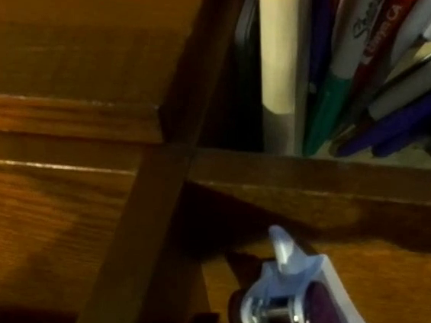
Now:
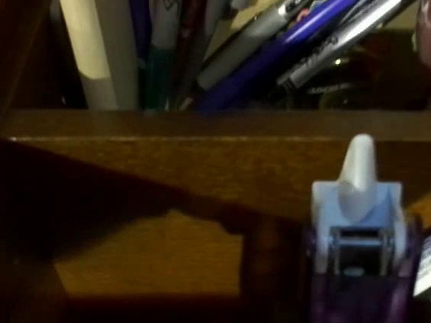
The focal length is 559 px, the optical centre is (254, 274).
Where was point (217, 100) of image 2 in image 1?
[387, 132]
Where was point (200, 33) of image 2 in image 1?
[383, 63]
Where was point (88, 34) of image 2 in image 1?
[283, 70]
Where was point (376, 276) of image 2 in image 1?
moved
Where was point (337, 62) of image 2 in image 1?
out of view
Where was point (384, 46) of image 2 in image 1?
out of view
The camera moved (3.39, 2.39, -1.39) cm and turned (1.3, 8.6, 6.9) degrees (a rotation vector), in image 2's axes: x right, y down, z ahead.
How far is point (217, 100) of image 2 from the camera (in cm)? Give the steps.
In image 1: (387, 132)
Lens distortion: small
With the camera's turn undone = (387, 132) rotated by (-1.3, -8.6, -6.9) degrees = (284, 139)
Disparity in x = 284 - 217 = 67 px
Pixels from centre = 284 - 254 = 30 px
Depth = (focal length · move right - pixels from centre · move ahead) / disparity = (559 · 3.39 - 30 · (-1.39)) / 67 = (1895.01 - (-41.7)) / 67 = 1936.71 / 67 = 28.9 cm
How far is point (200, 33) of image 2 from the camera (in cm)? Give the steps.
In image 1: (383, 63)
Lens distortion: small
With the camera's turn undone = (383, 63) rotated by (-1.3, -8.6, -6.9) degrees = (272, 73)
Disparity in x = 272 - 200 = 72 px
Pixels from centre = 272 - 254 = 18 px
Depth = (focal length · move right - pixels from centre · move ahead) / disparity = (559 · 3.39 - 18 · (-1.39)) / 72 = (1895.01 - (-25.02)) / 72 = 1920.03 / 72 = 26.7 cm
